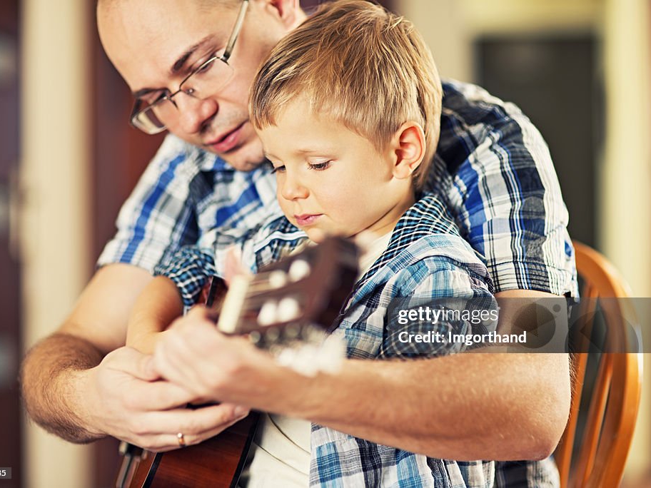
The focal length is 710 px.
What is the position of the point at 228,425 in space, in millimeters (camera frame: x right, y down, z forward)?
(-104, 195, 756)

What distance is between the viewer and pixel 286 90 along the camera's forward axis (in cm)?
76

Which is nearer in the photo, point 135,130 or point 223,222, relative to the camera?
point 223,222

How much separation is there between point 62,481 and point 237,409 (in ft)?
6.48

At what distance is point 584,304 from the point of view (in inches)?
38.5

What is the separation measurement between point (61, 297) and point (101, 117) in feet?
2.09

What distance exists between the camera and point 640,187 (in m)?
2.64

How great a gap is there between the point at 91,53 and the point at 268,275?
215 centimetres

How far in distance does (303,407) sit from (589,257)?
0.64m

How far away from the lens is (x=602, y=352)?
0.94 m

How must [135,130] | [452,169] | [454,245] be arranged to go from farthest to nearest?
[135,130] → [452,169] → [454,245]

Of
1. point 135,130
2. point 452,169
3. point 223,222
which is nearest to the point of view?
point 452,169

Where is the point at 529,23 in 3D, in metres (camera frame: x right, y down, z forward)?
(1.11, -1.21, 3.86)

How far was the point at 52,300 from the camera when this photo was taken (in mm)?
2425

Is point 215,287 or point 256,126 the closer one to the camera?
point 256,126

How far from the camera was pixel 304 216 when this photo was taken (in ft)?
2.59

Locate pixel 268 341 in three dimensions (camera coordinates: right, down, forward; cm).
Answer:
(-4, 7, 51)

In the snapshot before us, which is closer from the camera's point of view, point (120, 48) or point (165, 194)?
point (120, 48)

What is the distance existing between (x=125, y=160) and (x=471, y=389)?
204 cm

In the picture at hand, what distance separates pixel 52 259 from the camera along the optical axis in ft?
7.92

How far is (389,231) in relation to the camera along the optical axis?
0.82 meters

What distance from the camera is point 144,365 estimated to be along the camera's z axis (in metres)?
0.73

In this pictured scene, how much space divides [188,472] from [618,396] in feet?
1.72
